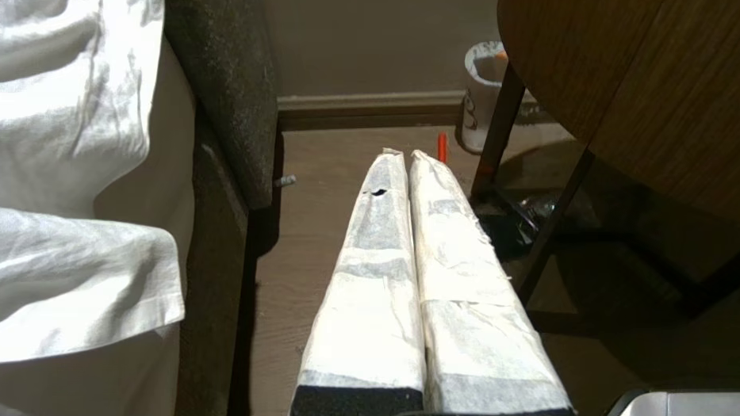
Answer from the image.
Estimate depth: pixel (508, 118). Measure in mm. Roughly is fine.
705
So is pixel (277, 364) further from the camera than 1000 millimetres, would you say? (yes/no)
no
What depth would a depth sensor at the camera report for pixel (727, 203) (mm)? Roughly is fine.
338
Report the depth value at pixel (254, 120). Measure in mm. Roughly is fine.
655
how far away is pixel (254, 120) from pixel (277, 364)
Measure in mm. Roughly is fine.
352
